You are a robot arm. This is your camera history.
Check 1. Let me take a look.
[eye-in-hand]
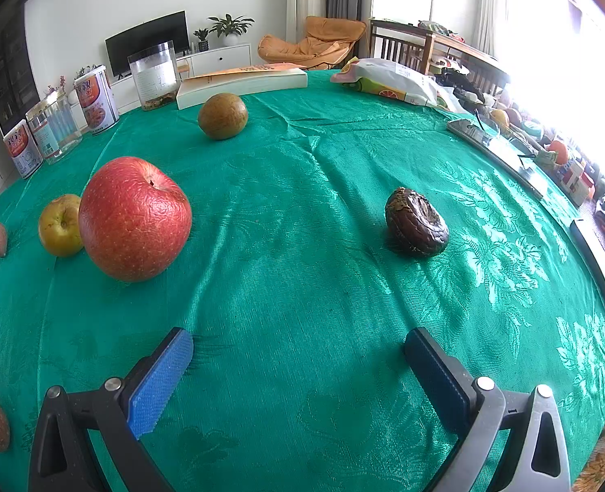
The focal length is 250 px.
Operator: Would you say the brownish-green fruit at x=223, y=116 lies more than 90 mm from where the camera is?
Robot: yes
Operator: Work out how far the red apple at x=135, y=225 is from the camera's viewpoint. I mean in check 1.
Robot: 91 mm
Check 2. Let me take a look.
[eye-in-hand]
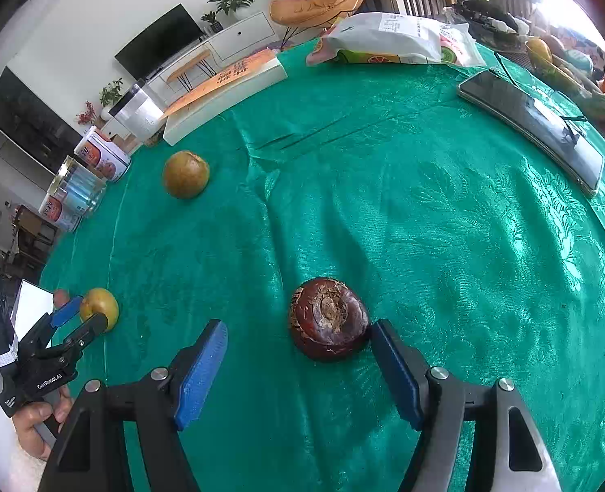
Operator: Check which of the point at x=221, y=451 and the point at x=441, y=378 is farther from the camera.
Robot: the point at x=221, y=451
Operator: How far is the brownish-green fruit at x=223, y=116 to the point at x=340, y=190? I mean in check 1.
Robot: 131 mm
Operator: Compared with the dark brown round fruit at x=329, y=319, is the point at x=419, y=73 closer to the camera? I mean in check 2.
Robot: no
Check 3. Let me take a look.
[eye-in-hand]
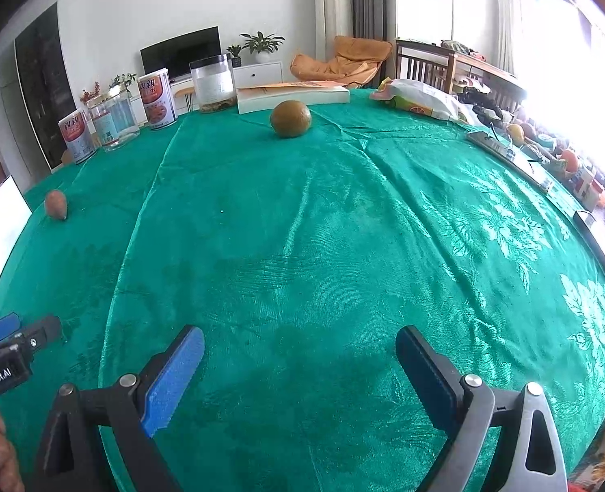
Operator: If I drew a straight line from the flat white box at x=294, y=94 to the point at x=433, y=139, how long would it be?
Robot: 247 mm
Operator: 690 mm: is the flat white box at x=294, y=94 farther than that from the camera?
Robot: no
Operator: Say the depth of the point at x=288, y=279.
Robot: 149 mm
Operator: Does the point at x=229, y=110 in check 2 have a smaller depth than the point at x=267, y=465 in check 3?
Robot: no
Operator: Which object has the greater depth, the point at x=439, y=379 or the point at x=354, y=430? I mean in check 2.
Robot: the point at x=354, y=430
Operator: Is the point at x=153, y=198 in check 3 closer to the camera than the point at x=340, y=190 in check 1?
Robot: no
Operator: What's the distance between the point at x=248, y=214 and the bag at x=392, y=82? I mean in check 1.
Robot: 315 mm
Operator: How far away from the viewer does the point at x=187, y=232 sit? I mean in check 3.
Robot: 183 mm
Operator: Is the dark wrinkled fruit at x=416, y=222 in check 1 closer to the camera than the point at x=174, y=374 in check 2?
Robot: no
